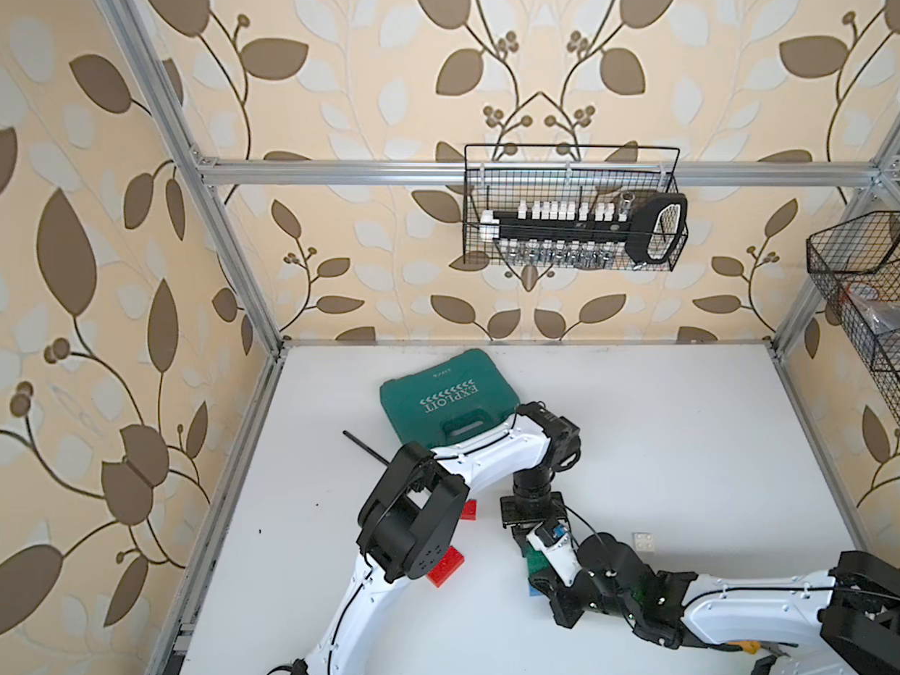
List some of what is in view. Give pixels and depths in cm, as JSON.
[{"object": "black allen key", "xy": [358, 442], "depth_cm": 106.0}]
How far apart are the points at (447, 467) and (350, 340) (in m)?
0.764
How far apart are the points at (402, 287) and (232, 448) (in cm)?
49.1
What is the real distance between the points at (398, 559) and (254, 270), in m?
0.810
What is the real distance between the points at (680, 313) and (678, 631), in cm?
76.0
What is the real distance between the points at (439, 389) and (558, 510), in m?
0.380
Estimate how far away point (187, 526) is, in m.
0.961
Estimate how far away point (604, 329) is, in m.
1.236
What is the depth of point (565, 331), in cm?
124.3
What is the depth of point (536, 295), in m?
1.162
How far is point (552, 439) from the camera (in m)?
0.715
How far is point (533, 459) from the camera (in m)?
0.710
